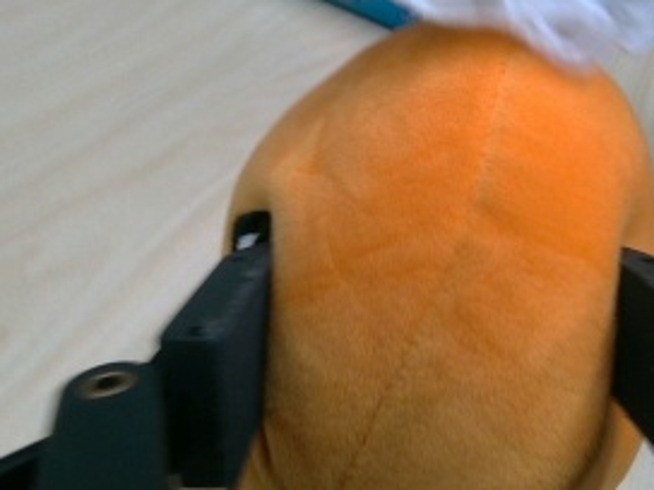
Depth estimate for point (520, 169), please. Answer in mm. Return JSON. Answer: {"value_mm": 79}
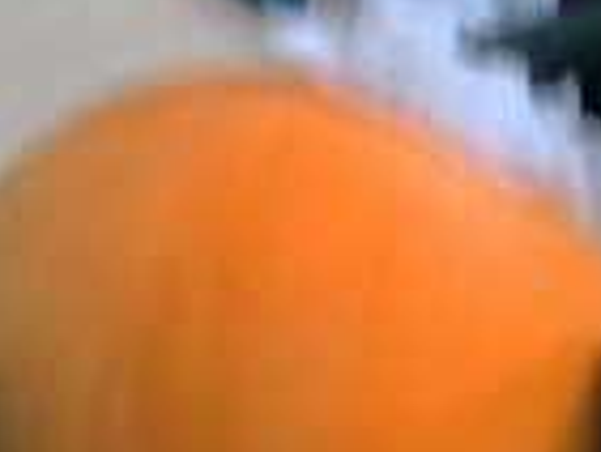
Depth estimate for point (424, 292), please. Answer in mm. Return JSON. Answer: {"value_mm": 93}
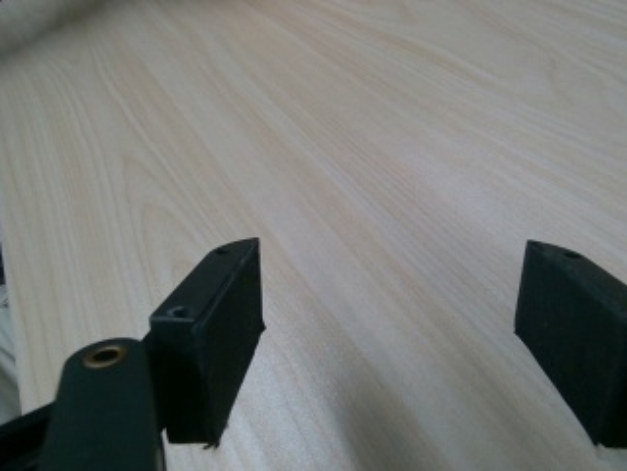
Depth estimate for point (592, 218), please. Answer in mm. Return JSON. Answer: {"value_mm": 133}
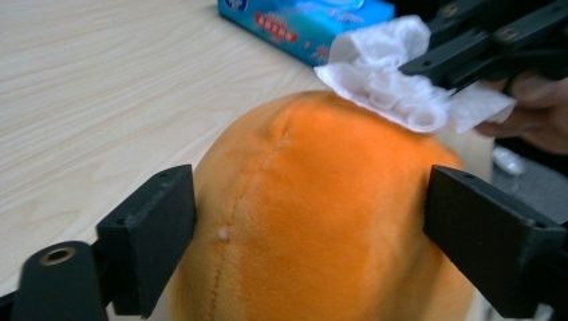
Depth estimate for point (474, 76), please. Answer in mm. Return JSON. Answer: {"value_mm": 116}
